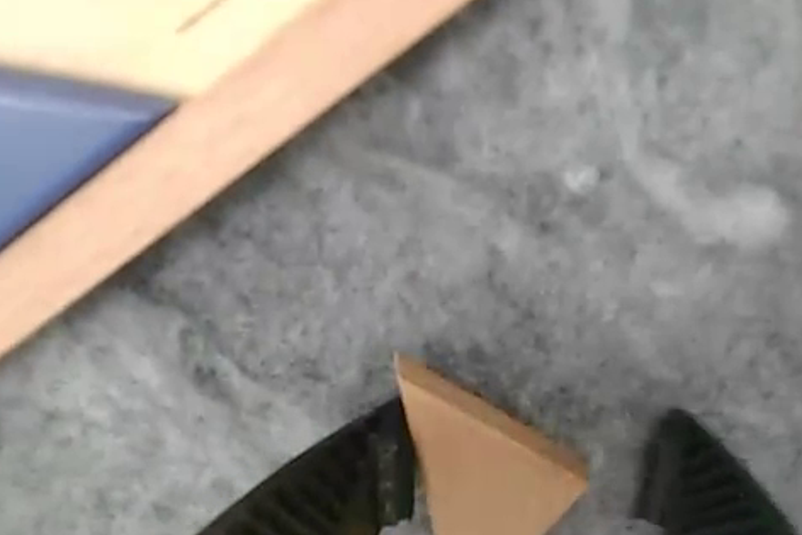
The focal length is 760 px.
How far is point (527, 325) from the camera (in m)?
0.11
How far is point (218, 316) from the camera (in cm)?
11.2
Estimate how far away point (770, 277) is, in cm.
10.9
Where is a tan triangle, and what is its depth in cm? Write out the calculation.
Location: (488, 484)
Endpoints: (423, 490), (580, 454)
Apparent size = √((580 - 423)² + (490 - 454)²) = 161 px
Actual size ≈ 2.5 cm
Depth = focal length · actual size / apparent size = 760 · 2.5 / 161 = 11.8 cm
